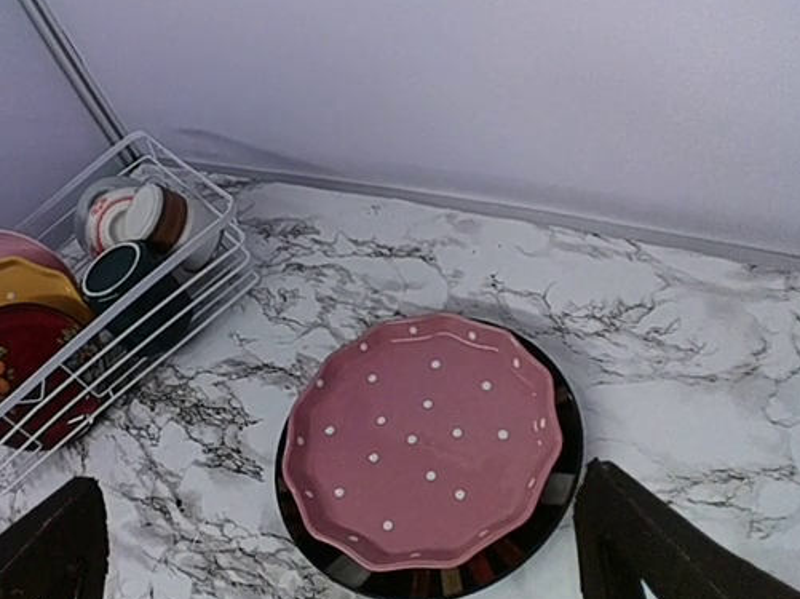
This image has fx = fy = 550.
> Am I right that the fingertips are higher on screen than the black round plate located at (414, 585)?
yes
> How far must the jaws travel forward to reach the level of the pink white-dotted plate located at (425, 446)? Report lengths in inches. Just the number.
7.6
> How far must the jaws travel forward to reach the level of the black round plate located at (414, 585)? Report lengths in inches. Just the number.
4.1
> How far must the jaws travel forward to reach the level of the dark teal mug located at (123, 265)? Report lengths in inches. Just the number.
14.3
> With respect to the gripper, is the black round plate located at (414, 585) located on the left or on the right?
right
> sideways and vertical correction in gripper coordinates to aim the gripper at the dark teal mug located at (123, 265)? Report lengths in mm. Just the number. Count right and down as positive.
[-196, 157]
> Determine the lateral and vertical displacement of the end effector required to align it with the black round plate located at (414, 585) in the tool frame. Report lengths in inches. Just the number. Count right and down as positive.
[1.9, 9.4]
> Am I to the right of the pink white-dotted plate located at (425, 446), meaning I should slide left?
no
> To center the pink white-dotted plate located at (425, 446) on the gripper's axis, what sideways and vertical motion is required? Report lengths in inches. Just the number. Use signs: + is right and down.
[2.5, 8.0]
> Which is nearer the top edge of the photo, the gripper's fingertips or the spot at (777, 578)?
the gripper's fingertips
